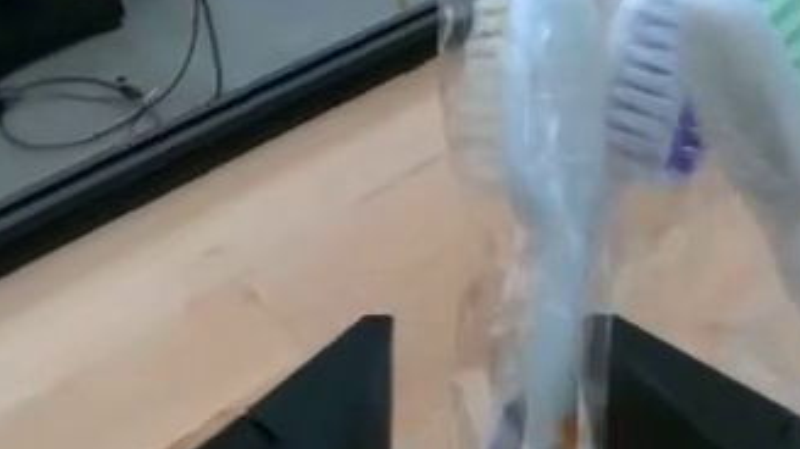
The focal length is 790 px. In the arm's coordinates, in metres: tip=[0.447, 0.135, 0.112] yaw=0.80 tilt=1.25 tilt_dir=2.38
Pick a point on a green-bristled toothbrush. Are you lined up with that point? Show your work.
Green-bristled toothbrush: pixel (771, 76)
Where the gripper would land if lowered straight down: below the picture
Offset right in the picture ≈ 0.038 m
Offset up in the picture ≈ 0.016 m
Picture right, in the arm's axes = (cos(yaw), sin(yaw)) = (cos(0.80), sin(0.80)) = (0.697, 0.717)
Picture up, in the arm's axes = (-sin(yaw), cos(yaw)) = (-0.717, 0.697)
Move = offset right · picture right + offset up · picture up = 0.038 · (0.697, 0.717) + 0.016 · (-0.717, 0.697) = (0.015, 0.038) m
New position = tip + move = (0.447, 0.135) + (0.015, 0.038) = (0.462, 0.173) m
Length of the move = √(0.015² + 0.038²) = 0.041 m
Lined up (within 0.02 m)? 0.041 ≥ 0.02, so no
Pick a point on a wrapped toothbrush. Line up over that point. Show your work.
Wrapped toothbrush: pixel (540, 247)
Where the gripper would land if lowered straight down: below the picture
Offset right in the picture ≈ 0.008 m
Offset up in the picture ≈ 0.003 m
Picture right, in the arm's axes = (cos(yaw), sin(yaw)) = (cos(0.80), sin(0.80)) = (0.697, 0.717)
Picture up, in the arm's axes = (-sin(yaw), cos(yaw)) = (-0.717, 0.697)
Move = offset right · picture right + offset up · picture up = 0.008 · (0.697, 0.717) + 0.003 · (-0.717, 0.697) = (0.003, 0.008) m
New position = tip + move = (0.447, 0.135) + (0.003, 0.008) = (0.450, 0.143) m
Length of the move = √(0.003² + 0.008²) = 0.009 m
Lined up already (within 0.02 m)? 0.009 < 0.02, so yes
